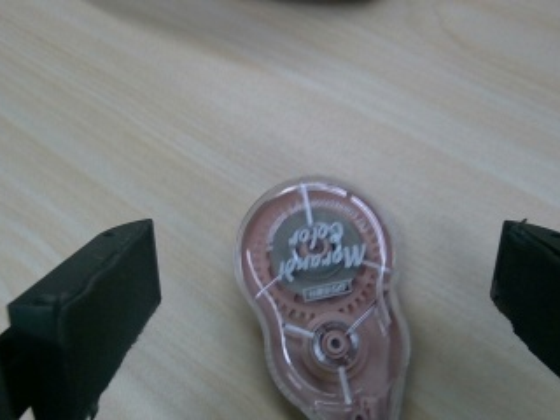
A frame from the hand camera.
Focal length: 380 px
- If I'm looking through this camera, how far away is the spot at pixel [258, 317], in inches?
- 4.6 inches
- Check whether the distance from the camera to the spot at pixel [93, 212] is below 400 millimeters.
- yes
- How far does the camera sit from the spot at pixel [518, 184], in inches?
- 5.3 inches
